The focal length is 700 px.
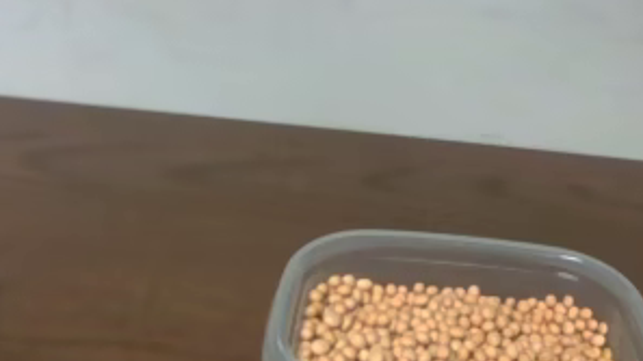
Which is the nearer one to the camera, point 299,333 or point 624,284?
point 299,333

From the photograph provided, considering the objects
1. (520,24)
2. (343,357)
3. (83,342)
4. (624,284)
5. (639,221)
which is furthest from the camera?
(520,24)

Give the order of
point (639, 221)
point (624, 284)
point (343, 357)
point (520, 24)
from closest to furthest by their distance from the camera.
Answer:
1. point (343, 357)
2. point (624, 284)
3. point (639, 221)
4. point (520, 24)

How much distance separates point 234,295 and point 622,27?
1.258 feet

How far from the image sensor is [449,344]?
291 mm

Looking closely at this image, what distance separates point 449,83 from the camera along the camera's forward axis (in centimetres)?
59.6

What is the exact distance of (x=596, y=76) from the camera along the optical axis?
57.8cm

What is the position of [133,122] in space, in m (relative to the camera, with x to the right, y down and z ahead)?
(-0.149, -0.046, 0.622)

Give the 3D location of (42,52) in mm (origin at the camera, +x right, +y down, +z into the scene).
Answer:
(-217, -100, 622)

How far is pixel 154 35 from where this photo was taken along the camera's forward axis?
0.61 m

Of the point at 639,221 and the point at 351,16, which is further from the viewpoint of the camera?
the point at 351,16

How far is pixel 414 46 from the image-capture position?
58.6 centimetres

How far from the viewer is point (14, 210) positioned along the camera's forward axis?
486mm

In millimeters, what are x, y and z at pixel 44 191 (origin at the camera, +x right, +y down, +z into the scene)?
(-180, 9, 510)

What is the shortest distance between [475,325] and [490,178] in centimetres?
27.0

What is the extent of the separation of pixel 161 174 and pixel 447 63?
24.2 cm

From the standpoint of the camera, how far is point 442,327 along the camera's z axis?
30.1 cm

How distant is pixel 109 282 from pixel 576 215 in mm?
324

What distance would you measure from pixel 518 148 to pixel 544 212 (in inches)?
4.64

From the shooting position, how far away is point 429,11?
573 millimetres

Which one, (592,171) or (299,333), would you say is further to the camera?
(592,171)

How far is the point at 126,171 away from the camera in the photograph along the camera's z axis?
0.54 metres

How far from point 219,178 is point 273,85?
11.5 cm
